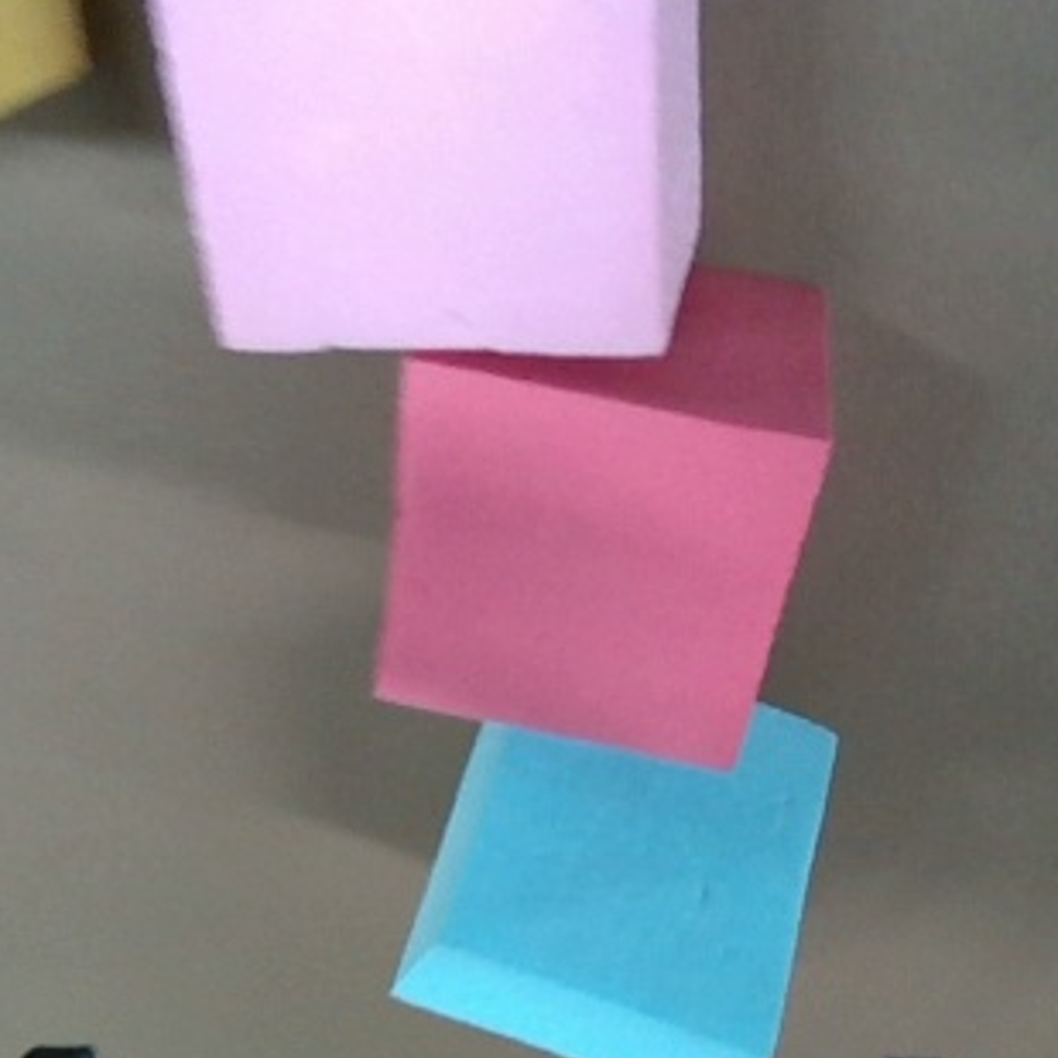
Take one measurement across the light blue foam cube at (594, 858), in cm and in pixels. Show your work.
True size ≈ 6.2 cm
Edge pixels: (454, 812), (798, 926)
Apparent size = sqrt((798 - 454)^2 + (926 - 812)^2) = 362 px
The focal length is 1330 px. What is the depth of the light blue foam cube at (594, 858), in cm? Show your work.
Depth = focal length * true size / apparent size = 1330 * 6.2 / 362 = 22.8 cm
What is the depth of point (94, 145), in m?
0.232
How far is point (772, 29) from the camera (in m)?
0.207
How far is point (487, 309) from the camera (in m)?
0.176
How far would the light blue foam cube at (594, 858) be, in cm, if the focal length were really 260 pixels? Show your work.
Depth = focal length * true size / apparent size = 260 * 6.2 / 362 = 4.5 cm
